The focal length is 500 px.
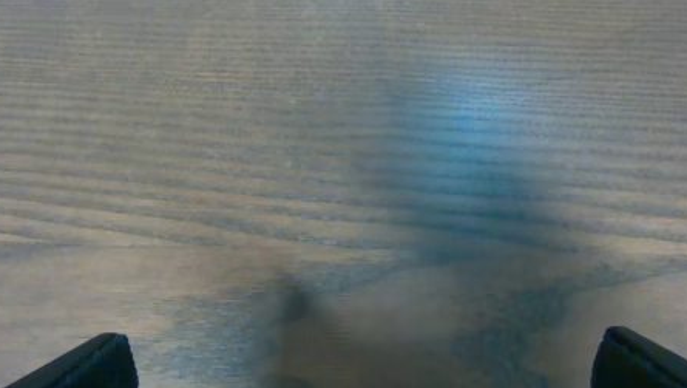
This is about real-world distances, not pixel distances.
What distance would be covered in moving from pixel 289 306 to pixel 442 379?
0.190 feet

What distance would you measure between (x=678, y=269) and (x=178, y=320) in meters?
0.180

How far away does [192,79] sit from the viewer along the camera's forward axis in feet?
0.743

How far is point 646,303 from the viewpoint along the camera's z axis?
0.568 ft

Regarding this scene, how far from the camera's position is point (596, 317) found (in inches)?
6.79

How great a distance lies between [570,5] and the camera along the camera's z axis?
23.2 centimetres

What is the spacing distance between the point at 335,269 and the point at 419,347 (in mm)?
40

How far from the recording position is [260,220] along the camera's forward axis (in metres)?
0.196

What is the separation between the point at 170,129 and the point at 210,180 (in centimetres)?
3.2

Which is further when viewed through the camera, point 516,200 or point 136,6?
point 136,6

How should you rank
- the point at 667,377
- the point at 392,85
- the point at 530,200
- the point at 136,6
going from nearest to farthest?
1. the point at 667,377
2. the point at 530,200
3. the point at 392,85
4. the point at 136,6

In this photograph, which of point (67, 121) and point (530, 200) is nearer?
point (530, 200)

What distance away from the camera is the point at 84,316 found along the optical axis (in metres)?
0.185

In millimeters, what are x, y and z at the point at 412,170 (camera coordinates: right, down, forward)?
(28, -9, 200)

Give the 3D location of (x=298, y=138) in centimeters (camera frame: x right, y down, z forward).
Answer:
(-1.9, -2.3, 21.0)

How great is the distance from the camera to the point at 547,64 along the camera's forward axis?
218mm

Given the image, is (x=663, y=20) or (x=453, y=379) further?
(x=663, y=20)

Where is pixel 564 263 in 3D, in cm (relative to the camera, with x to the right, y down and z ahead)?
(8.0, 2.5, 18.1)

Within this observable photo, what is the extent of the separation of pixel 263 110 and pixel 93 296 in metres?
0.098

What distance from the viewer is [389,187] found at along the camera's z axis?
19.8 centimetres

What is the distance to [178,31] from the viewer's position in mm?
239

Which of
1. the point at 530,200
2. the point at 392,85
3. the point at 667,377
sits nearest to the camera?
the point at 667,377

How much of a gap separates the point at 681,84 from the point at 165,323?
0.757 ft
